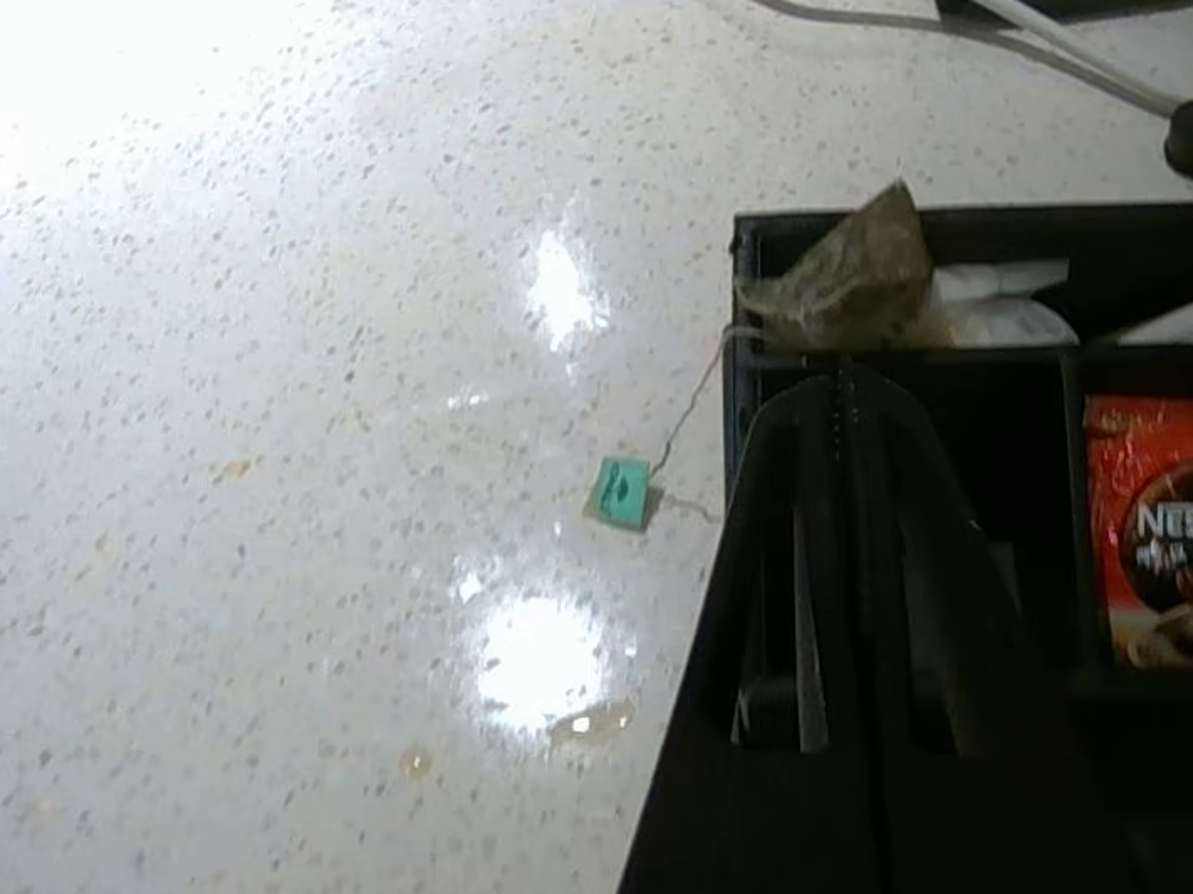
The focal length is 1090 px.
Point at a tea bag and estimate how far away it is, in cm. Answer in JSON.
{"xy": [838, 302], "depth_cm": 24.9}
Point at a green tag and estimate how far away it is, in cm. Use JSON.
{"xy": [621, 478], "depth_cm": 33.7}
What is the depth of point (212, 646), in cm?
32.5
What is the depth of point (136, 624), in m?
0.329
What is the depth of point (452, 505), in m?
0.342
